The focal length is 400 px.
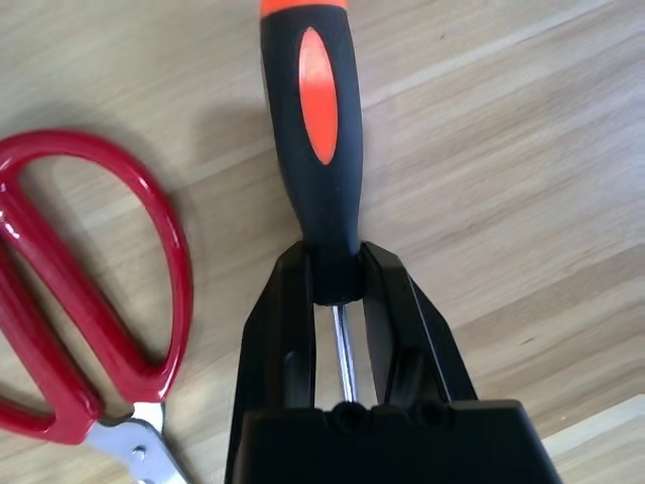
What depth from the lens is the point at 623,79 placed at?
13.4 centimetres

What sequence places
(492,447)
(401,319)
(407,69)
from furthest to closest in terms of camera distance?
(407,69) > (401,319) > (492,447)

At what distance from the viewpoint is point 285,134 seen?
115 millimetres

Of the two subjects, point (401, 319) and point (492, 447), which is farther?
point (401, 319)

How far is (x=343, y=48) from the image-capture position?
0.11 metres

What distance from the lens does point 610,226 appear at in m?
0.15

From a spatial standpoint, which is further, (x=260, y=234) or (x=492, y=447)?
(x=260, y=234)

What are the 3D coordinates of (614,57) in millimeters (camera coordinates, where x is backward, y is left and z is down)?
(-132, -98, -63)

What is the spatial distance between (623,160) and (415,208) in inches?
3.01

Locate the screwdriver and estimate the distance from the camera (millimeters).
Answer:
(311, 122), 113 millimeters

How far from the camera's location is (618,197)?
14.5 centimetres

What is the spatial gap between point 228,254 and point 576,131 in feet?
0.43

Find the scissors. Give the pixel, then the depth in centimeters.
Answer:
(81, 303), 13.5 centimeters

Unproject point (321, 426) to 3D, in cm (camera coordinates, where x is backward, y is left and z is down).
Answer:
(-6.0, 0.0, 2.8)

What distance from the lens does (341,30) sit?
10.8 cm

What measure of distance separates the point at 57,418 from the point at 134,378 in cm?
3.4

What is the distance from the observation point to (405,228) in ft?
0.48

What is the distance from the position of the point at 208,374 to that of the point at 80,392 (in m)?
0.05

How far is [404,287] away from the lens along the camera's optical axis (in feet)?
0.34
